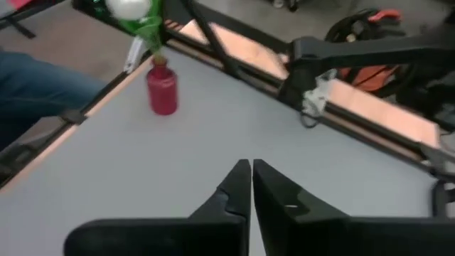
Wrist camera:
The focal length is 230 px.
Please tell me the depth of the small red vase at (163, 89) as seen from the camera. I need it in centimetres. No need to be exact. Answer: Close to 43 centimetres.
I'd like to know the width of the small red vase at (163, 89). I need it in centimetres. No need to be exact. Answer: Something like 6 centimetres.
